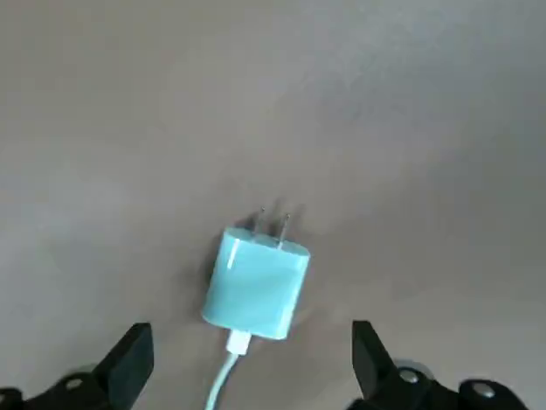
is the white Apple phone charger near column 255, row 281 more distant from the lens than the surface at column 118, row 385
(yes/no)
Yes
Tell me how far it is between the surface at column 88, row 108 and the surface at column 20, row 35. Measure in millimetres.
About 46 mm apart.
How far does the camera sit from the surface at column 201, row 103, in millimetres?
The camera is 172 mm from the surface at column 201, row 103.
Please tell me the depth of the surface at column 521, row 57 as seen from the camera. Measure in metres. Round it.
I'd say 0.18 m.
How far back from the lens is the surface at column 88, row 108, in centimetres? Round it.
Looks like 17 cm.
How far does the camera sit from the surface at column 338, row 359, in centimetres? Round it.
Maybe 19 cm.
